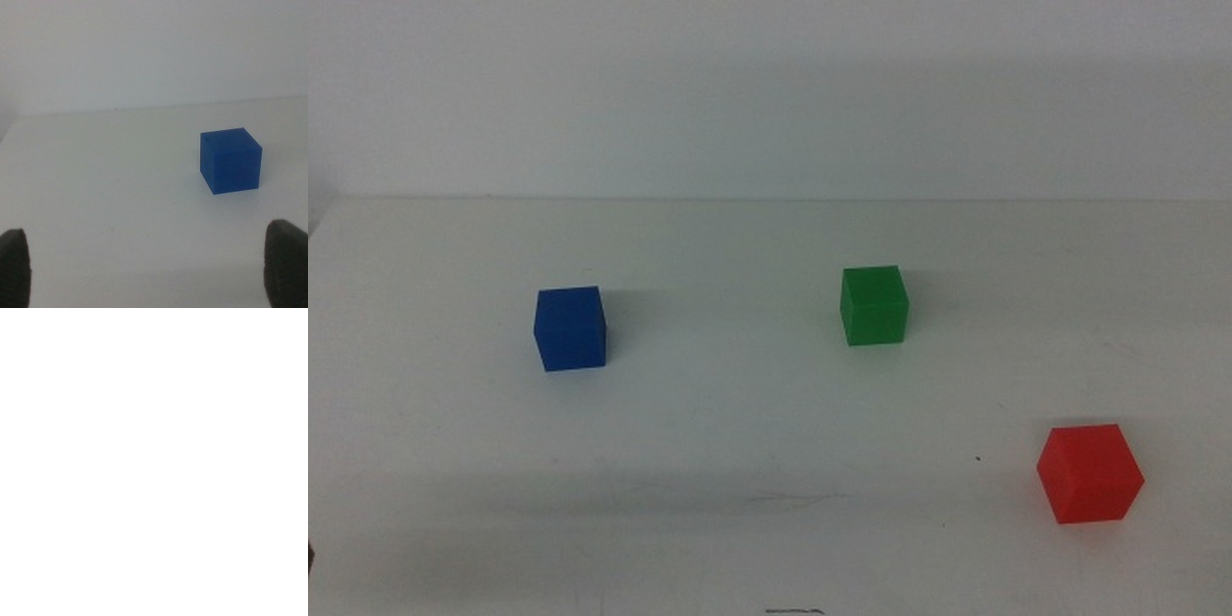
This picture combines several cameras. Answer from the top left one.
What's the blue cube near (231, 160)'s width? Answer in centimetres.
Something like 6.9cm.
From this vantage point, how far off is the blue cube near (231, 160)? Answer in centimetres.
Close to 39.6cm.
